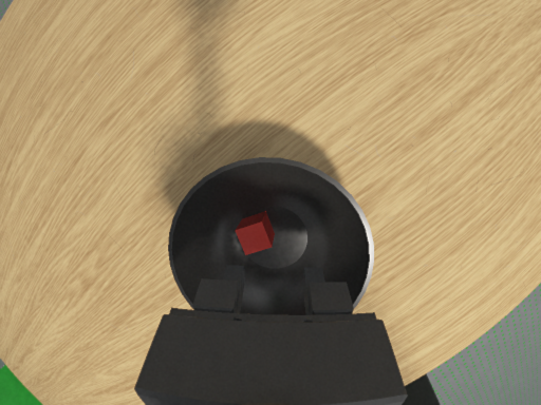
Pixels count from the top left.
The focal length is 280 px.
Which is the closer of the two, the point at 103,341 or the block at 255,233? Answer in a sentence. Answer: The point at 103,341 and the block at 255,233 differ in depth, and the closer of them is the block at 255,233.
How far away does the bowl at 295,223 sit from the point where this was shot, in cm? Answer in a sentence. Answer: Relative to the camera, the bowl at 295,223 sits at a depth of 21.8 centimeters.
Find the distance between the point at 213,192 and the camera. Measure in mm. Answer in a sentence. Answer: Measured from the camera, the point at 213,192 is 191 millimeters away.
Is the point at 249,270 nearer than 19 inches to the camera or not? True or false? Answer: true
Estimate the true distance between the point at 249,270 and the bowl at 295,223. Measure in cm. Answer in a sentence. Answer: A string stretched from the point at 249,270 to the bowl at 295,223 would measure 5.7 centimeters.
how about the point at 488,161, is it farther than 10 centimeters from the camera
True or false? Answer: true
